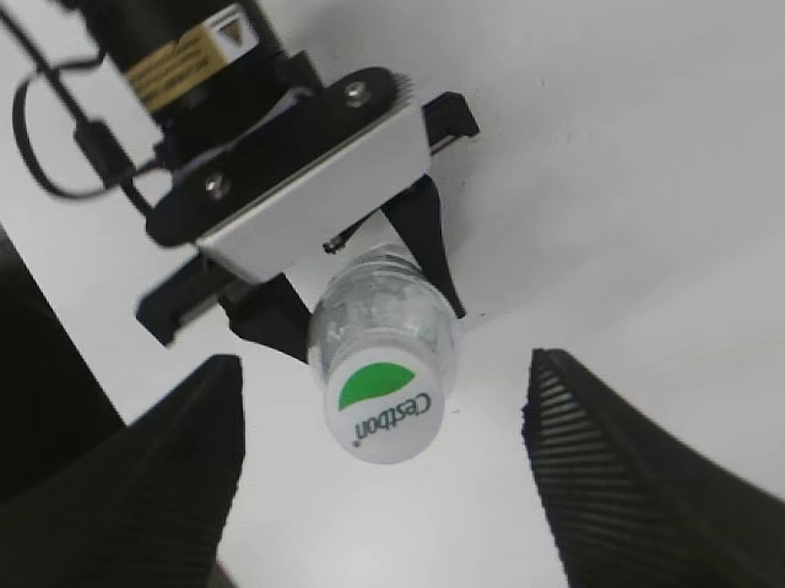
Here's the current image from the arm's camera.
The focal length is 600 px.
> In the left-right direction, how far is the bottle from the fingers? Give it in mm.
left: 1 mm
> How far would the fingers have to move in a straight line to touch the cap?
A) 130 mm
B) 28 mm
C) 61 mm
B) 28 mm
